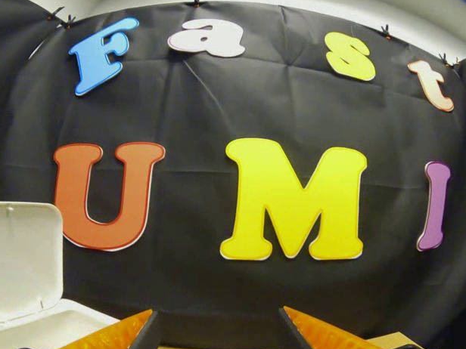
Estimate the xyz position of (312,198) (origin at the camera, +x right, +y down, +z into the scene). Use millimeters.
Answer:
(181, 57, 529)

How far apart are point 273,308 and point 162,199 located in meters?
0.397

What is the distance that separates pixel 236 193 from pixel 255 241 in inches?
5.02

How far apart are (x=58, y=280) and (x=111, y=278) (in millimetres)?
215

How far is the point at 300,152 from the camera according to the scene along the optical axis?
55.6cm

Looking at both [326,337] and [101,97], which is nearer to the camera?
[326,337]

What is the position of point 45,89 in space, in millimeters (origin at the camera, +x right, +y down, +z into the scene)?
(-579, -346, 555)

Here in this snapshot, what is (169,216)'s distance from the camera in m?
0.517

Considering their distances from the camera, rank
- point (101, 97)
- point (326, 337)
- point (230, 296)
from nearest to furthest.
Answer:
point (326, 337) → point (230, 296) → point (101, 97)

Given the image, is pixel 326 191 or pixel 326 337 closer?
pixel 326 337

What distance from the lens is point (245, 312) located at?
0.480 meters

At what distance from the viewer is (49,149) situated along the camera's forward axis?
21.11 inches

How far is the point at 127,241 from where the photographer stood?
0.501 m

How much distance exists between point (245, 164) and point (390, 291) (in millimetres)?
554

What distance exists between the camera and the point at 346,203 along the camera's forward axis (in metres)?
0.530

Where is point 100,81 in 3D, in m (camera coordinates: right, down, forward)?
(-0.373, -0.326, 0.585)

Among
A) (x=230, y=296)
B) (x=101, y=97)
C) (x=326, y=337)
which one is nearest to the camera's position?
(x=326, y=337)

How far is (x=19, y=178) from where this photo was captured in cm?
47.7

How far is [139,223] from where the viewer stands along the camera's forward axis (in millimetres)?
511

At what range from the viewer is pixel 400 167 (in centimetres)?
54.2

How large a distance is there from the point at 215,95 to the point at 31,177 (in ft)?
1.807

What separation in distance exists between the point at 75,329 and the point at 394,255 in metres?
0.734

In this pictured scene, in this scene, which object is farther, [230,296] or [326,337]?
[230,296]
